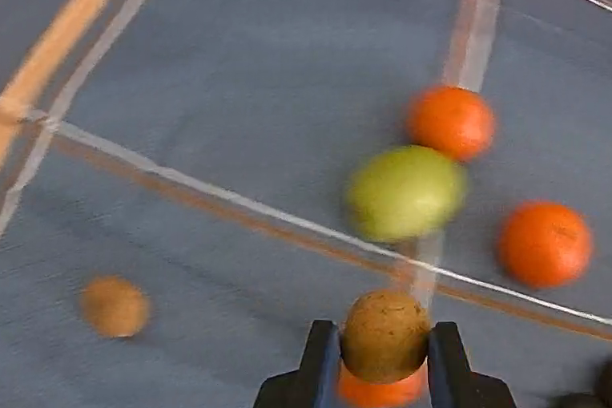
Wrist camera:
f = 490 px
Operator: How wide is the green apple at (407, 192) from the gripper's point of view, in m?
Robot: The green apple at (407, 192): about 0.052 meters.
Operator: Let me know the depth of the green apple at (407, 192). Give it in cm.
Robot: About 19.4 centimeters.
